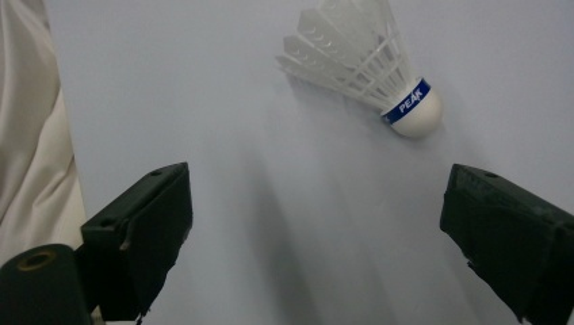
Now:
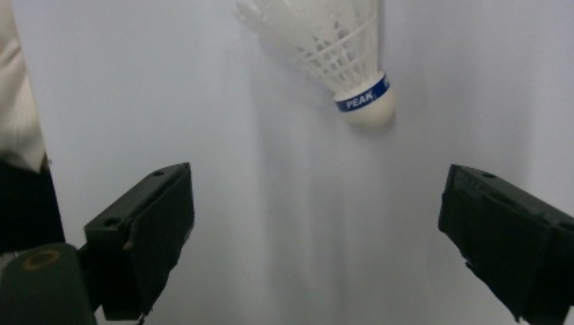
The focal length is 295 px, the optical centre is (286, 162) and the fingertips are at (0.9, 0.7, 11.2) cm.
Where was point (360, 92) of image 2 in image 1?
[405, 97]
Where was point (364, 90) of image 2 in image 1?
[408, 93]
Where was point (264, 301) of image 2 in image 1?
out of view
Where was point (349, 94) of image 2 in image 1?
[394, 104]
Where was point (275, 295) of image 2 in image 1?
out of view
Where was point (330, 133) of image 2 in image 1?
[381, 148]
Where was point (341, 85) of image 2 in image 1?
[383, 101]
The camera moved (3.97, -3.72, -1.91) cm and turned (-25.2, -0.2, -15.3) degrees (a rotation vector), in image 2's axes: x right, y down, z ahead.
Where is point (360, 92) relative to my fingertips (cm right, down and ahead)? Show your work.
Same point in image 1: (405, 97)
Lens distortion: small
Without the rotation = (405, 97) rotated by (25.2, 0.2, 15.3) degrees = (465, -18)
Parallax in y = -18 - 92 = -110 px
Pixels from centre = -18 - 162 = -180 px
Depth = (focal length · move down - pixels from centre · move ahead) / parallax = (295 · (-3.72) - (-180) · (-1.91)) / (-110) = (-1097.4 - 343.8) / (-110) = -1441.2 / (-110) = 13.1 cm
Right of the camera = (x - centre x) · depth / focal length = (360 - 286) · 13.1 / 295 = 3.3 cm
Down from the camera = (y - centre y) · depth / focal length = (92 - 162) · 13.1 / 295 = -3.1 cm
Offset = (right, down, depth) - fingertips = (3.3, -3.1, 13.1) - (0.9, 0.7, 11.2) = (2.4, -3.8, 1.9) cm
Would closing now pinch that exact spot? no
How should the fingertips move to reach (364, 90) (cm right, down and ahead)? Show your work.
Same point in image 1: (408, 93)
Lens distortion: small
Without the rotation = (408, 93) rotated by (25.2, 0.2, 15.3) degrees = (471, -22)
Parallax in y = -22 - 90 = -112 px
Pixels from centre = -22 - 162 = -184 px
Depth = (focal length · move down - pixels from centre · move ahead) / parallax = (295 · (-3.72) - (-184) · (-1.91)) / (-112) = (-1097.4 - 351.44) / (-112) = -1448.84 / (-112) = 12.9 cm
Right of the camera = (x - centre x) · depth / focal length = (364 - 286) · 12.9 / 295 = 3.4 cm
Down from the camera = (y - centre y) · depth / focal length = (90 - 162) · 12.9 / 295 = -3.1 cm
Offset = (right, down, depth) - fingertips = (3.4, -3.1, 12.9) - (0.9, 0.7, 11.2) = (2.5, -3.8, 1.7) cm
Would closing now pinch that exact spot? no
